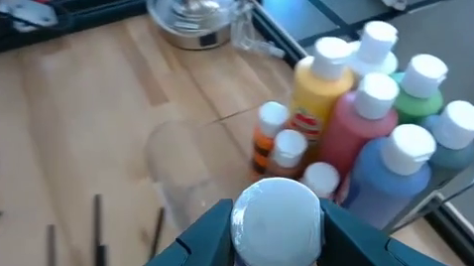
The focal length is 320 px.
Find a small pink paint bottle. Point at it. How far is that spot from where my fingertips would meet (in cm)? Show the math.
Where the fingertips would meet: pixel (280, 215), depth ≈ 10.9 cm
Small pink paint bottle: pixel (364, 119), depth ≈ 24.3 cm
Ahead = object depth - fingertip depth = 24.3 - 10.9 = 13.4 cm
Right of the fingertips ≈ 7.7 cm
Down from the fingertips ≈ -4.9 cm
Straight-line distance = √(ahead² + right² + down²) = √(13.4² + 7.7² + (-4.9)²) = 16.2 cm
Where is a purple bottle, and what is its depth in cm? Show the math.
Location: (391, 176)
Opposite edges: (361, 151), (418, 193)
Apparent size = √((418 - 361)² + (193 - 151)²) = 71 px
True size ≈ 4.7 cm
Distance = focal length × true size / apparent size = 320 × 4.7 / 71 = 21.2 cm
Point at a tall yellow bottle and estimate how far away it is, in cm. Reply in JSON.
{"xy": [324, 76], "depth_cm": 26.1}
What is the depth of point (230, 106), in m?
0.43
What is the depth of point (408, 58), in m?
1.82
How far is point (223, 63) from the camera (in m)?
0.48
